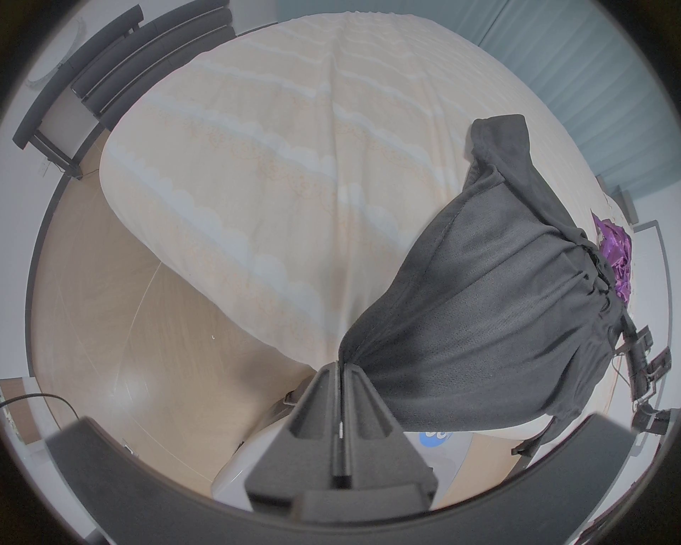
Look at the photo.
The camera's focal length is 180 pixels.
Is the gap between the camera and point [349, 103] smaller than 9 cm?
no
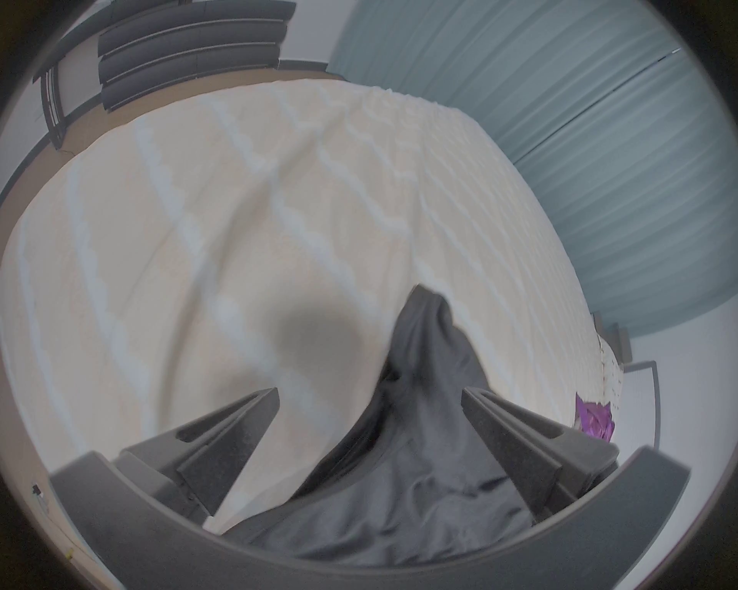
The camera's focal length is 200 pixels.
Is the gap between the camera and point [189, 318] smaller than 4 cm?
no
